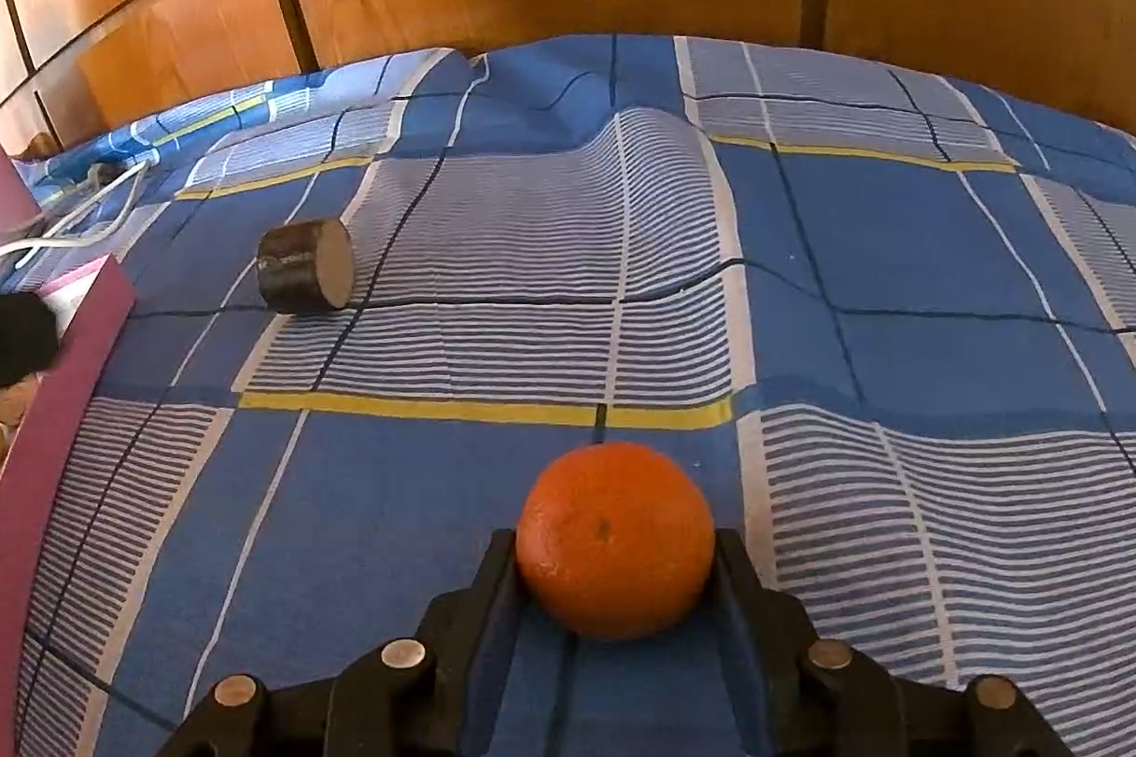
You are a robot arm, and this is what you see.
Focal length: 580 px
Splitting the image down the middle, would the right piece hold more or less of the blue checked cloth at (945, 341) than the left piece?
more
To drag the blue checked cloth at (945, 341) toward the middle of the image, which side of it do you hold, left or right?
left
